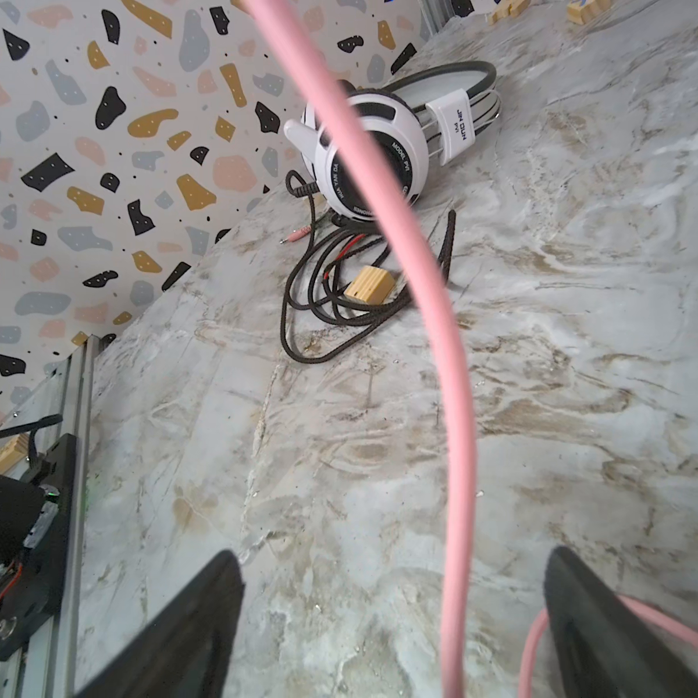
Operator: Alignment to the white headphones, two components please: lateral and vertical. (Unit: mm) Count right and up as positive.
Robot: [10, 104]
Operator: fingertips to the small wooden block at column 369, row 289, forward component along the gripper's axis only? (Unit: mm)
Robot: 230
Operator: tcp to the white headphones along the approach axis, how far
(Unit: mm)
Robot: 291
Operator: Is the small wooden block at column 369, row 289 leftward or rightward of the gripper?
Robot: left
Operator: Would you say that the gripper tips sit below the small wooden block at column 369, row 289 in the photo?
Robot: yes
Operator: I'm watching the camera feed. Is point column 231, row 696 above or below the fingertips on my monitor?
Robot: below
